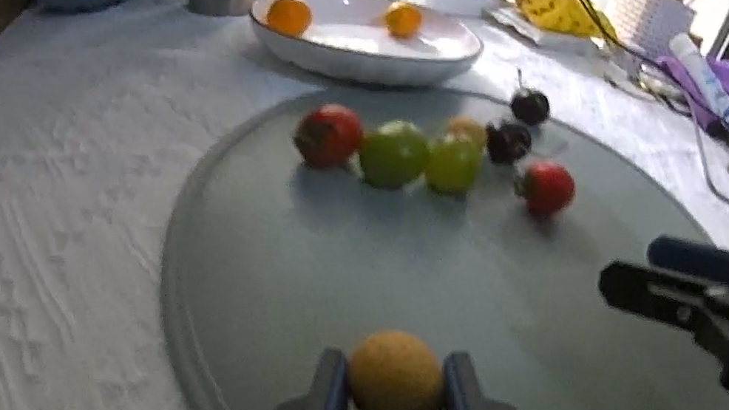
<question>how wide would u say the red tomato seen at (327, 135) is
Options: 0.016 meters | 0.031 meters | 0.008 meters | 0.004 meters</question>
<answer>0.031 meters</answer>
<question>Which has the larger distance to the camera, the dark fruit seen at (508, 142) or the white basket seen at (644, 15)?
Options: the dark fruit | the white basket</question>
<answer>the white basket</answer>
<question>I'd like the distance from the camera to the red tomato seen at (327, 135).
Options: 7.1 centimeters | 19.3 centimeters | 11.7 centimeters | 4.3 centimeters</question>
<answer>19.3 centimeters</answer>
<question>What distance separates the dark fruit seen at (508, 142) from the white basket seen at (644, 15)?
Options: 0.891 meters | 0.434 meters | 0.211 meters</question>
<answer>0.434 meters</answer>
